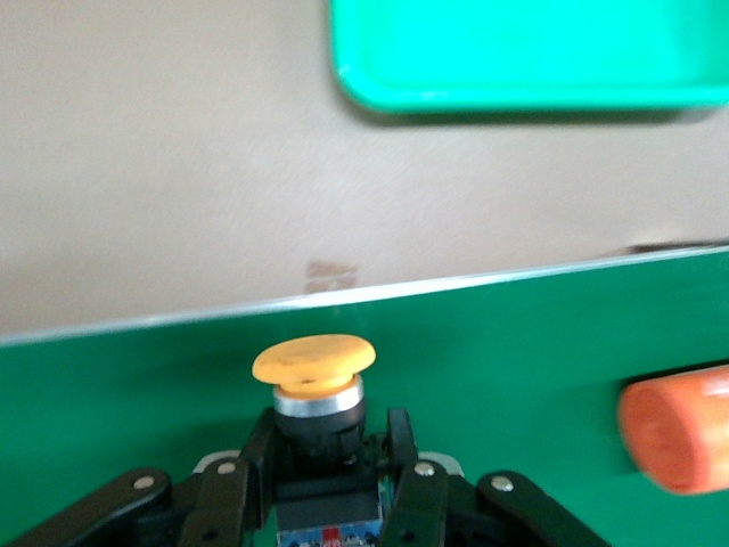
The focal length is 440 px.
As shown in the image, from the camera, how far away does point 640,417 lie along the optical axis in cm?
19.6

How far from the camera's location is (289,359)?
138 millimetres

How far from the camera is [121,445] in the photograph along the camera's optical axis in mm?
178

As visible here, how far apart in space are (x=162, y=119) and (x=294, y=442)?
0.651 feet

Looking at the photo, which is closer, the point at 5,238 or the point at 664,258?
the point at 664,258

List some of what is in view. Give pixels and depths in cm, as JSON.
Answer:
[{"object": "yellow-orange button", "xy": [313, 360], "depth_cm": 13.4}]

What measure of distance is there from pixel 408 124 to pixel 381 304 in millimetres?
123

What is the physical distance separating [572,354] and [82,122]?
279 mm

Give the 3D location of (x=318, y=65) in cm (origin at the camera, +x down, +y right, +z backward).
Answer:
(-11.9, -2.8, -24.9)

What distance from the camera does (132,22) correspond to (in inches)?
9.36

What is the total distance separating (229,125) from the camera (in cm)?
24.6

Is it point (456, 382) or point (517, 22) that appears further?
point (517, 22)

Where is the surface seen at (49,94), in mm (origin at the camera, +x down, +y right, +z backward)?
(-98, -171, -235)

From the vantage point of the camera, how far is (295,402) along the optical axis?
0.129 meters

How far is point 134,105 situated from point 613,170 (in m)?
0.284

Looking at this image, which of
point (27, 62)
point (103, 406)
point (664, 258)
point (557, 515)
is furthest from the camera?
point (27, 62)

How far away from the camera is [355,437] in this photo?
0.132 m

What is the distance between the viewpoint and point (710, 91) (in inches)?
9.95
